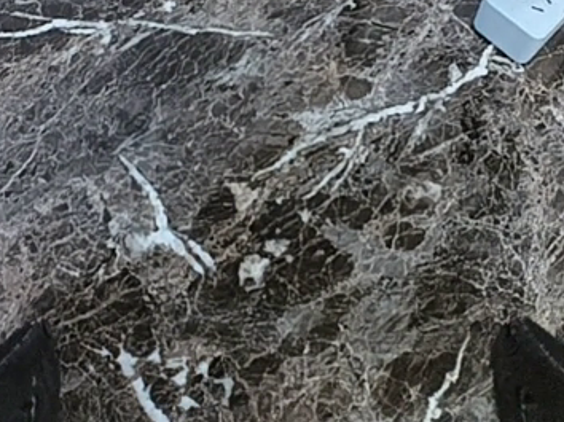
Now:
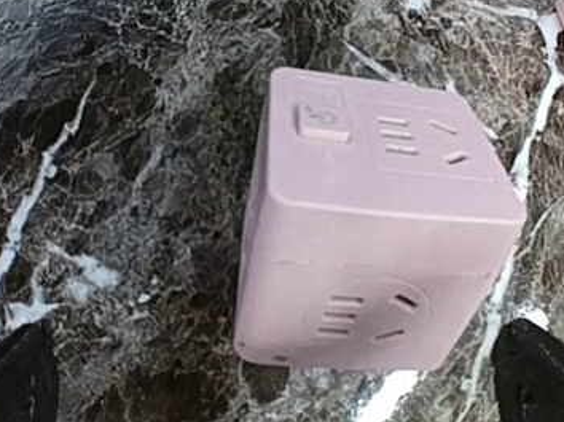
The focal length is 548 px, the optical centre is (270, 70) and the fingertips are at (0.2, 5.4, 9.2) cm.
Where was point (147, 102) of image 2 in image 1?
[510, 355]
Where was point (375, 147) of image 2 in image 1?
out of view
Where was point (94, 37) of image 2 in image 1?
[465, 298]
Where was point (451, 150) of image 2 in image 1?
out of view
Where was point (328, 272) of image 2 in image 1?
out of view
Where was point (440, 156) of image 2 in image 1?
out of view
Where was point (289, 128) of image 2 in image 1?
out of view
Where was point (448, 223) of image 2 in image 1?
out of view
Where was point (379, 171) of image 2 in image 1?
out of view
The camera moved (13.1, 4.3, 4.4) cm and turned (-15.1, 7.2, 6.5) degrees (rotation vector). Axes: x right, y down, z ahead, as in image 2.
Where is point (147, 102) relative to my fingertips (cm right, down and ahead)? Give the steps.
Same point in image 1: (510, 355)
Lens distortion: too large to triangulate
Estimated depth: about 19.4 cm
Right of the camera = (x - centre x) * depth / focal length = (147 - 270) * 19.4 / 548 = -4.4 cm
Down from the camera = (y - centre y) * depth / focal length = (102 - 70) * 19.4 / 548 = 1.1 cm
Offset = (right, down, depth) - fingertips = (-4.4, 1.1, 19.4) - (0.2, 5.4, 9.2) = (-4.6, -4.3, 10.2) cm
Between the fingers? no
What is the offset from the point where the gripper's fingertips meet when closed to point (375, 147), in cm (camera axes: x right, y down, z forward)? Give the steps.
Same point in image 1: out of view, so can't triangulate
Estimated depth: about 12.4 cm
Right of the camera = (x - centre x) * depth / focal length = (375 - 270) * 12.4 / 548 = 2.4 cm
Down from the camera = (y - centre y) * depth / focal length = (147 - 70) * 12.4 / 548 = 1.7 cm
Offset = (right, down, depth) - fingertips = (2.4, 1.7, 12.4) - (0.2, 5.4, 9.2) = (2.2, -3.7, 3.2) cm
Between the fingers? no
